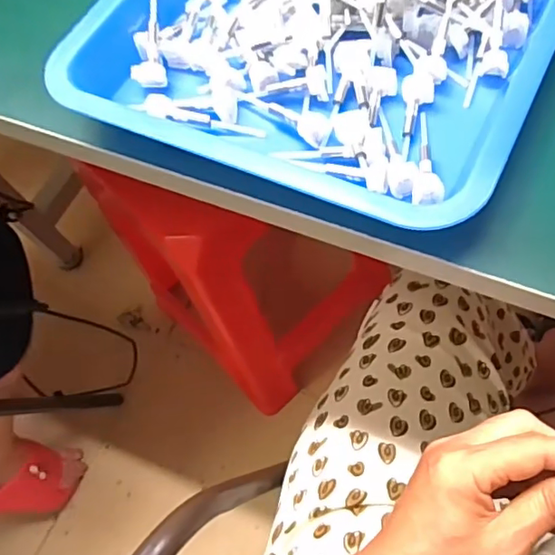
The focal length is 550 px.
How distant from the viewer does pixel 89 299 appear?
4.443ft

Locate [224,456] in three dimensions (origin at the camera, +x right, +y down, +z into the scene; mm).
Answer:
(-89, 332, 1009)

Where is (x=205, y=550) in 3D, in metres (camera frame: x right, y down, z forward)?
(-0.117, 0.472, 0.938)

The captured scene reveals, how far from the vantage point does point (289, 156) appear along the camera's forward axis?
316 millimetres

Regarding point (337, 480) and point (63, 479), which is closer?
point (337, 480)

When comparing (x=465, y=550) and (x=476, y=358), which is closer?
(x=465, y=550)

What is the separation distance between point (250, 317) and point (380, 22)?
51.9 centimetres

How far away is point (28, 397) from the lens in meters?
0.931

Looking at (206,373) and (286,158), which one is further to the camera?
(206,373)

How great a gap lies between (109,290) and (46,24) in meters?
0.999

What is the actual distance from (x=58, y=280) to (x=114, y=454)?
1.381 ft

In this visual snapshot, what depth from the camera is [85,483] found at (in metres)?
1.047

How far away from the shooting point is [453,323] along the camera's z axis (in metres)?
0.520

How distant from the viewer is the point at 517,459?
0.232 metres

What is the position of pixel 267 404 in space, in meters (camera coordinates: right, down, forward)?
(-0.010, 0.235, 1.000)

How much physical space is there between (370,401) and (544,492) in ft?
0.788

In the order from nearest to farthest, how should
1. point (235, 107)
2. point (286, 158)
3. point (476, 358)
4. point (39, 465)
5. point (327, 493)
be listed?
point (286, 158) < point (235, 107) < point (327, 493) < point (476, 358) < point (39, 465)

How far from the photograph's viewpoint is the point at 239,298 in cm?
75.4

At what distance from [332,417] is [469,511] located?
10.27 inches

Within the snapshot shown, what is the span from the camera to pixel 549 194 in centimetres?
29.5

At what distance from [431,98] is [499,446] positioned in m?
0.202

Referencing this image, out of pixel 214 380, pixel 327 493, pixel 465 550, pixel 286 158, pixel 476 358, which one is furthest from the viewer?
pixel 214 380

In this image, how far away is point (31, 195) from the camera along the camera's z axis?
1.172 metres
